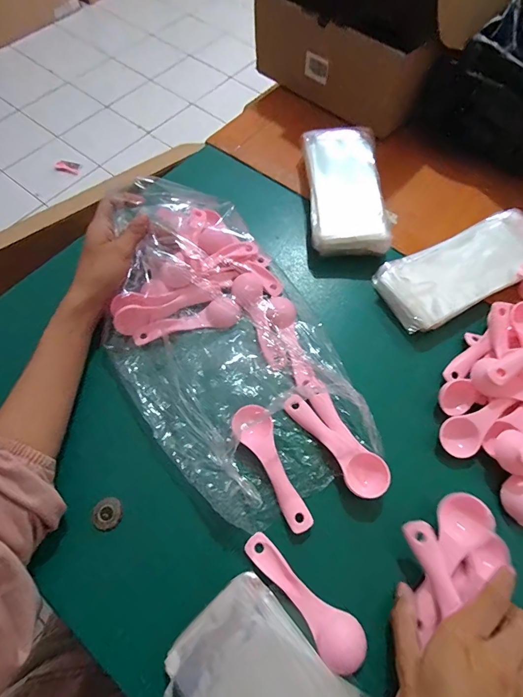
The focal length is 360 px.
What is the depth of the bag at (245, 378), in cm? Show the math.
Edge pixels: (118, 208), (311, 527)
Physical size across the line of sight ≈ 36.9 cm
Apparent size = sqrt((311 - 118)^2 + (527 - 208)^2) = 373 px
Distance = focal length * physical size / apparent size = 360 * 36.9 / 373 = 35.6 cm
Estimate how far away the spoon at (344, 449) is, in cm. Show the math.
Edge pixels: (298, 395), (381, 497)
Physical size across the line of sight ≈ 11.8 cm
Apparent size = sqrt((381 - 298)^2 + (497 - 395)^2) = 132 px
Distance = focal length * physical size / apparent size = 360 * 11.8 / 132 = 32.2 cm
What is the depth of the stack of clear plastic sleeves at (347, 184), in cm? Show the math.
Edge pixels: (340, 127), (353, 255)
Physical size across the line of sight ≈ 16.0 cm
Apparent size = sqrt((353 - 340)^2 + (255 - 127)^2) = 129 px
Distance = focal length * physical size / apparent size = 360 * 16.0 / 129 = 44.7 cm
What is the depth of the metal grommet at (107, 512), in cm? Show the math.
Edge pixels: (107, 497), (107, 531)
Physical size across the line of sight ≈ 2.9 cm
Apparent size = 531 - 497 = 34 px
Distance = focal length * physical size / apparent size = 360 * 2.9 / 34 = 30.7 cm
